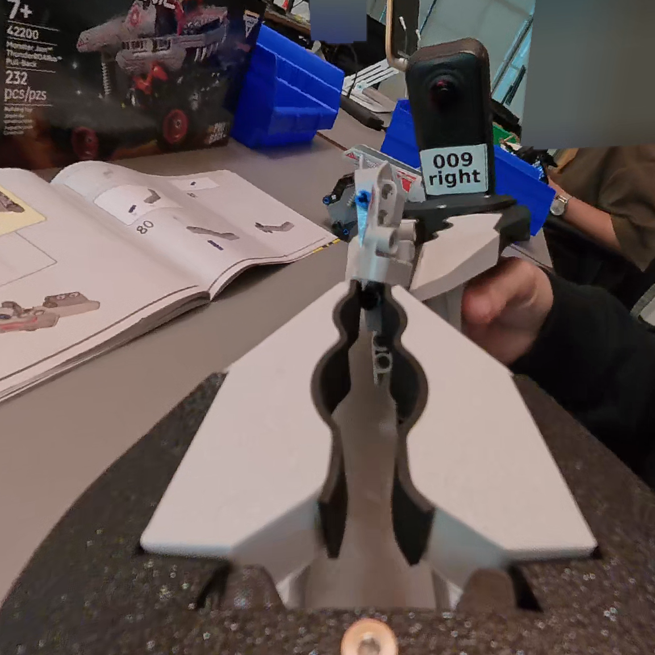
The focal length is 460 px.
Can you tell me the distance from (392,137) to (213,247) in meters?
0.516

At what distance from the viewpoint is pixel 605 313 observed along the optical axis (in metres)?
0.301

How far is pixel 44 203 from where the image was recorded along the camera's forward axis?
0.873 feet

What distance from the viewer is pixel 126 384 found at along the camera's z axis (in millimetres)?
210

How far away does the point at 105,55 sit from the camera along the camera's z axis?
12.50 inches

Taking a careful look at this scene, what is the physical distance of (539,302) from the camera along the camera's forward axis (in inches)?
10.70

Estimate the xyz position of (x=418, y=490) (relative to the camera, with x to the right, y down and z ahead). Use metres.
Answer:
(0.015, 0.026, 0.070)

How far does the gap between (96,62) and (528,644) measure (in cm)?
37.7

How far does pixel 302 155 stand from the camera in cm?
60.8

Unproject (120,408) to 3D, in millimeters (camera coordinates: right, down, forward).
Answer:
(-84, 34, 199)

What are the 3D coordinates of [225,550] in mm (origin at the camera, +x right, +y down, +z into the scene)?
(-14, 31, 65)

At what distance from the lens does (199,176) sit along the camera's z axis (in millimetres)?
422

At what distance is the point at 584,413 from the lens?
311 mm

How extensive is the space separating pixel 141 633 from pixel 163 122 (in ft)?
1.375

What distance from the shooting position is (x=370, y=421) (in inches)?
9.89
